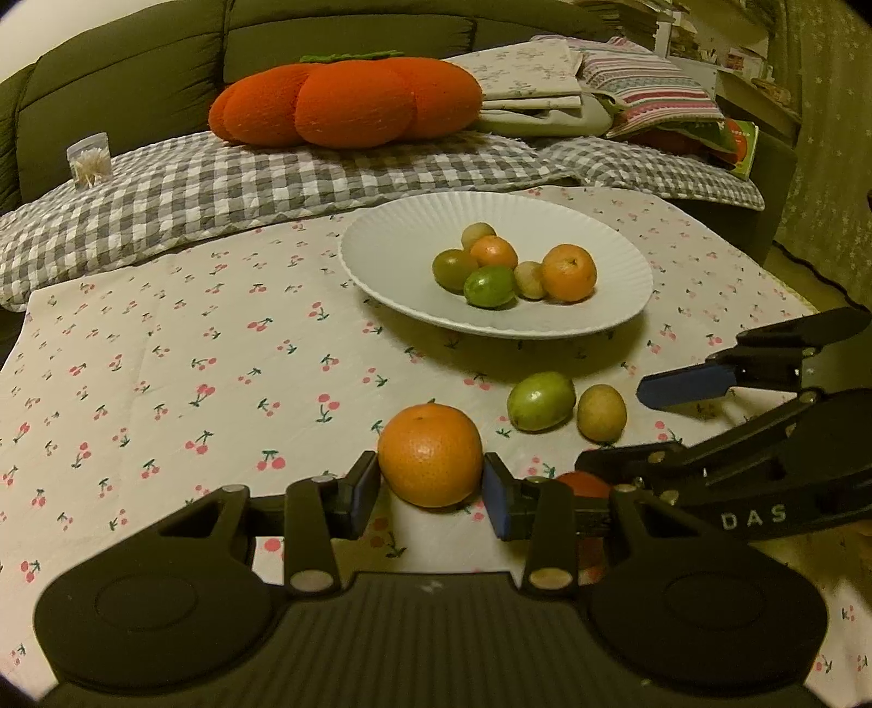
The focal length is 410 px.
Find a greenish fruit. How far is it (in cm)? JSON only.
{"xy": [543, 399], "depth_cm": 18.2}
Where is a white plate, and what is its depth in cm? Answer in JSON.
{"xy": [388, 246], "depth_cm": 28.1}
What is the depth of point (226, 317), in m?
0.26
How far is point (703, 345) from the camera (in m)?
0.25
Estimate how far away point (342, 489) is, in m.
0.11
